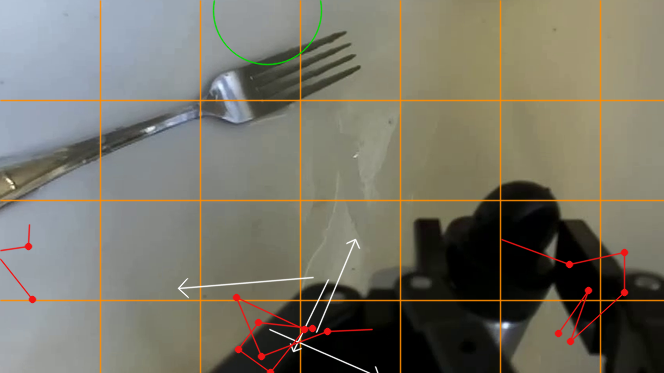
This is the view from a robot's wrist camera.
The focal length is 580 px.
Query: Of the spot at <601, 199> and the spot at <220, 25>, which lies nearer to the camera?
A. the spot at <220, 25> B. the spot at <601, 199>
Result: A.
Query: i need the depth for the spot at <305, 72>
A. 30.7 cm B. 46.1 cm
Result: A.
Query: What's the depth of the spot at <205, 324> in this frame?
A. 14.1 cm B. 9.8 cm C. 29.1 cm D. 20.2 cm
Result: C.
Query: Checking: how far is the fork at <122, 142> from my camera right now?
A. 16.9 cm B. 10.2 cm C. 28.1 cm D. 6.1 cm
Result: C.
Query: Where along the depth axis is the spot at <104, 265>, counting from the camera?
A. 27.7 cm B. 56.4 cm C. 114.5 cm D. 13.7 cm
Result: A.
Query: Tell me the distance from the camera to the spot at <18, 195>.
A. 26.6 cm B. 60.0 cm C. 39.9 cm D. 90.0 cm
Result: A.
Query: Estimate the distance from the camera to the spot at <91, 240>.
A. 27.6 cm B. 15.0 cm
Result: A.
